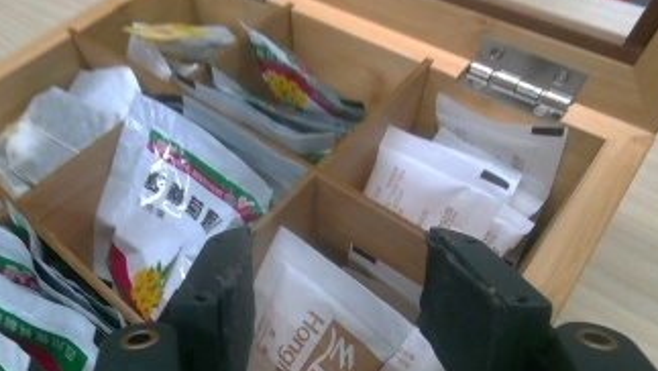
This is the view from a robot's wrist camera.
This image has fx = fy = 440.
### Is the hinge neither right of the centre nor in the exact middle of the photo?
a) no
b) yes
a

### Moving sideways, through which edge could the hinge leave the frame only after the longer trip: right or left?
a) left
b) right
a

